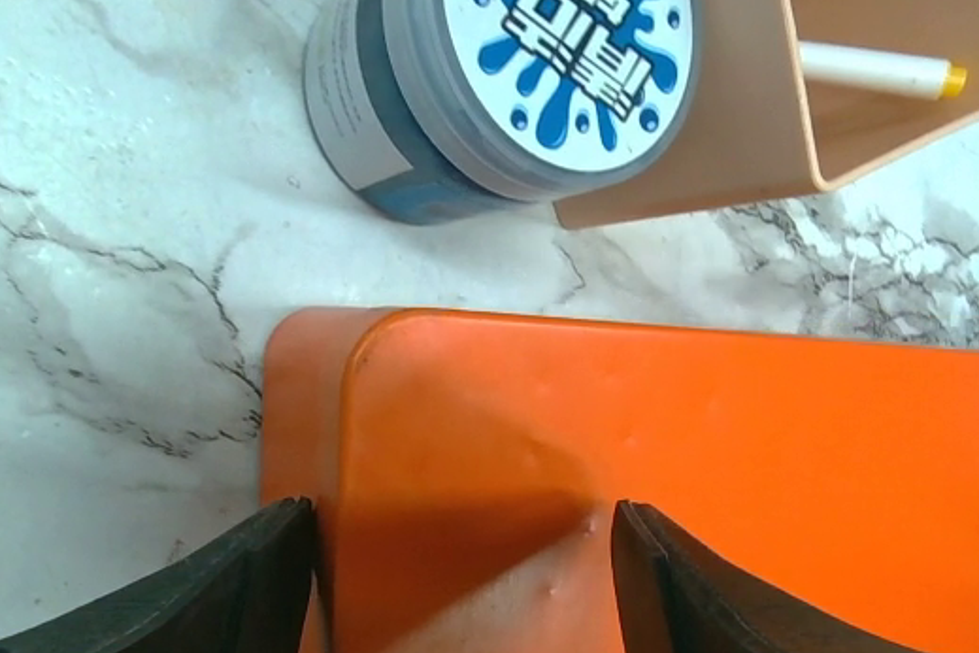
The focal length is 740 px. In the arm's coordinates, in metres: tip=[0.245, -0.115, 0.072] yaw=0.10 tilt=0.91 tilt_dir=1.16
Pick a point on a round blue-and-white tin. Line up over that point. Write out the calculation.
Round blue-and-white tin: pixel (502, 66)
Spot straight below the gripper: (463, 519)
Gap right in the image ≈ 0.004 m
Gap up in the image ≈ 0.085 m
Image right, in the arm's axes = (cos(yaw), sin(yaw)) = (cos(0.10), sin(0.10)) = (0.995, 0.100)
Image up, in the arm's axes = (-sin(yaw), cos(yaw)) = (-0.100, 0.995)
Move = gap right · image right + gap up · image up = 0.004 · (0.995, 0.100) + 0.085 · (-0.100, 0.995) = (-0.005, 0.085) m
Goal = tip + move = (0.245, -0.115) + (-0.005, 0.085) = (0.240, -0.030) m
Length of the move = √((-0.005)² + 0.085²) = 0.085 m
Already lined up (within 0.02 m)? 0.085 ≥ 0.02, so no
